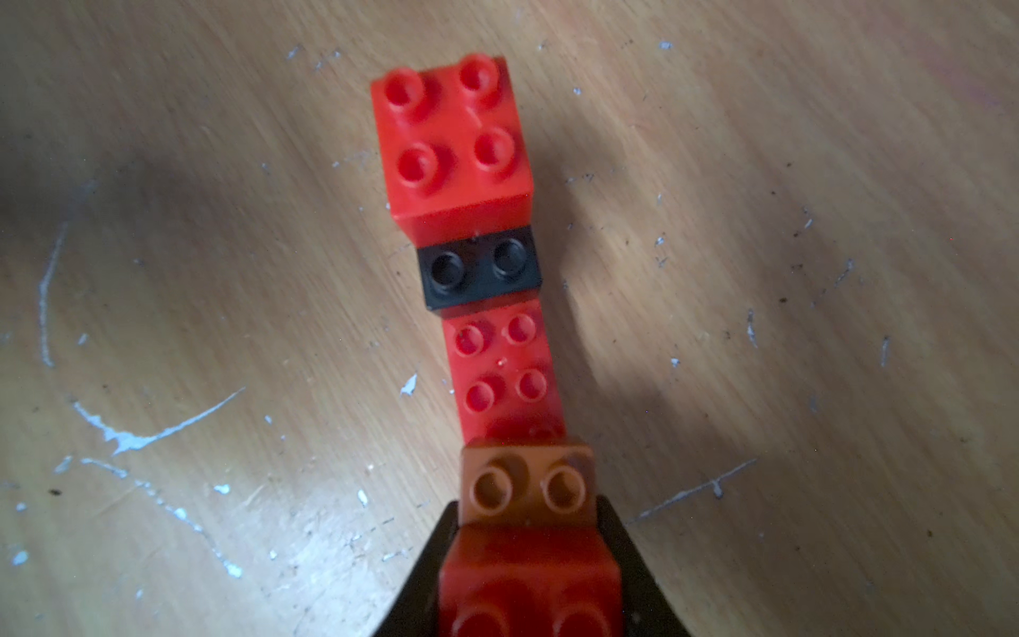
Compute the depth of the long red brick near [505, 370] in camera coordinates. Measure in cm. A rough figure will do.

approx. 9 centimeters

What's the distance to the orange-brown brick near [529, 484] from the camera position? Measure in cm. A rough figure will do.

approx. 7 centimeters

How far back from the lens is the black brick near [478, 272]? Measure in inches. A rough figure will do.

approx. 4 inches

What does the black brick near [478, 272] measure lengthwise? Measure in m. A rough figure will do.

approx. 0.03 meters

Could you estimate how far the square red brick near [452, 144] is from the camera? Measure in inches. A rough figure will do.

approx. 3 inches

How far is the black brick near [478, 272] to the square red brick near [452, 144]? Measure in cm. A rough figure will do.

approx. 3 centimeters

